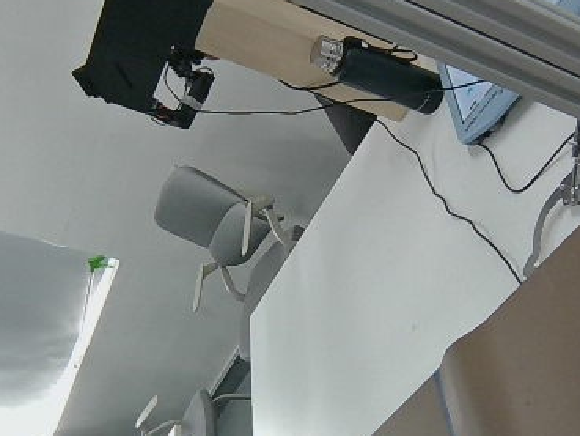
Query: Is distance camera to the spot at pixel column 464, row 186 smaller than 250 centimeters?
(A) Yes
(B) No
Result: (A)
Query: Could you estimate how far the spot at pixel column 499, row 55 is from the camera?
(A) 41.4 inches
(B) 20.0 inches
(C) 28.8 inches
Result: (B)
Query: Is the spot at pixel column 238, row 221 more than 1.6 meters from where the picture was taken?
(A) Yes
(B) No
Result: (A)
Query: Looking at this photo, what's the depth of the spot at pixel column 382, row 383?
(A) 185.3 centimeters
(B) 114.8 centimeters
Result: (B)
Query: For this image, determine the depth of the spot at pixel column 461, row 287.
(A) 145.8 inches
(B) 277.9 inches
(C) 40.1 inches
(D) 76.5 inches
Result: (C)
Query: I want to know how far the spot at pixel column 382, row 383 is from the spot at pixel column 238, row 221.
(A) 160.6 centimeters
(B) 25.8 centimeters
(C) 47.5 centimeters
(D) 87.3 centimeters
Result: (A)
